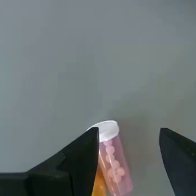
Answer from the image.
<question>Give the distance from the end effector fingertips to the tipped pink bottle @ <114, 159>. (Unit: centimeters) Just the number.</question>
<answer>5.8</answer>
